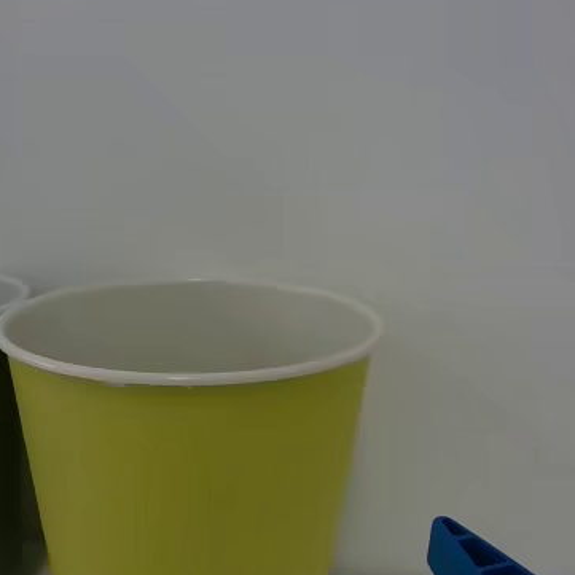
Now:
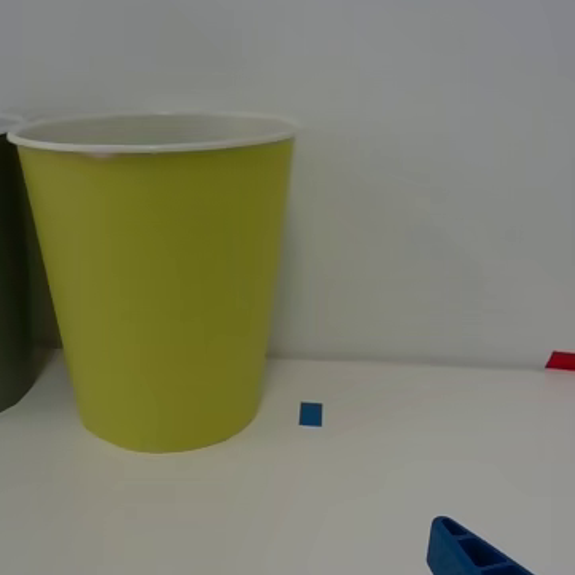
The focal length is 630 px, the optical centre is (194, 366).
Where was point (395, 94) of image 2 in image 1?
[491, 275]
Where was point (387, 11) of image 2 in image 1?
[483, 180]
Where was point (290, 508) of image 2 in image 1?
out of view
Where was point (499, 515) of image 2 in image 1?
out of view
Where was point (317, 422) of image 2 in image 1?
out of view
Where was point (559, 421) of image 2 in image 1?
out of view
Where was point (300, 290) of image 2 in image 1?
[363, 497]
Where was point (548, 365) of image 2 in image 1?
out of view
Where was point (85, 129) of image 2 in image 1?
[105, 305]
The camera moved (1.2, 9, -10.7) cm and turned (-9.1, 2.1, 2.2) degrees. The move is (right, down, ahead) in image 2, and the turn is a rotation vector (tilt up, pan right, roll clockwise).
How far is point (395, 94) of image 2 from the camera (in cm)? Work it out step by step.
Match in image 1: (491, 275)
Lens distortion: small
With the camera's turn undone = (491, 275) rotated by (9.1, -2.1, -2.2) degrees = (468, 161)
Parallax in x = 468 - 395 = 73 px
Pixels from centre = 468 - 194 = 274 px
Depth = (focal length * move right - pixels from centre * move ahead) / parallax = (630 * 1.2 - 274 * (-10.7)) / 73 = (756 - (-2931.8)) / 73 = 3687.8 / 73 = 50.5 cm
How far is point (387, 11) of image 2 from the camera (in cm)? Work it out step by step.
Match in image 1: (483, 180)
Lens distortion: small
With the camera's turn undone = (483, 180) rotated by (9.1, -2.1, -2.2) degrees = (463, 58)
Parallax in x = 463 - 387 = 76 px
Pixels from centre = 463 - 194 = 269 px
Depth = (focal length * move right - pixels from centre * move ahead) / parallax = (630 * 1.2 - 269 * (-10.7)) / 76 = (756 - (-2878.3)) / 76 = 3634.3 / 76 = 47.8 cm
